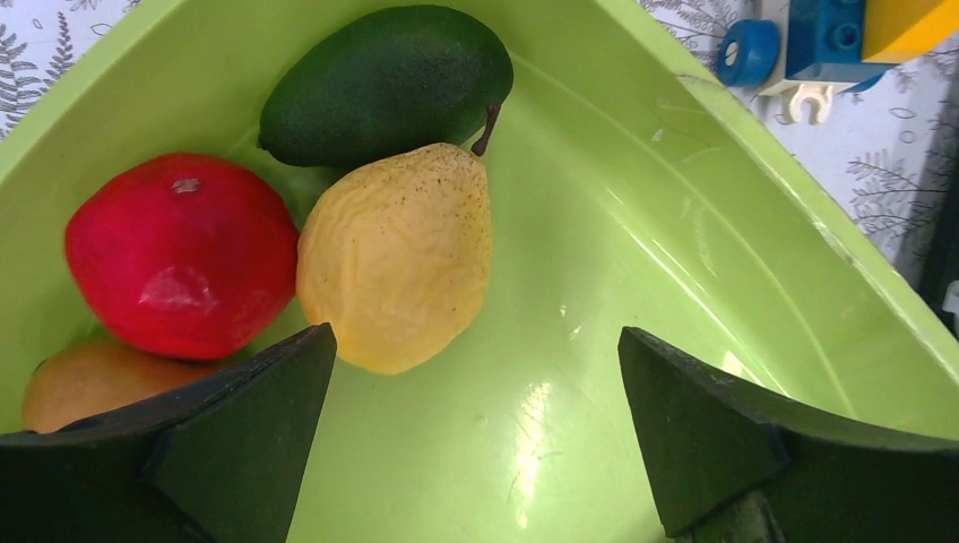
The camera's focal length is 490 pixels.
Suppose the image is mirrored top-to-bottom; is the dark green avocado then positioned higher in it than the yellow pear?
no
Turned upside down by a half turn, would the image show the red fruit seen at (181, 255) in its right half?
yes
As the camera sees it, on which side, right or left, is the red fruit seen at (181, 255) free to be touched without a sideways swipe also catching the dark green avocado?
left
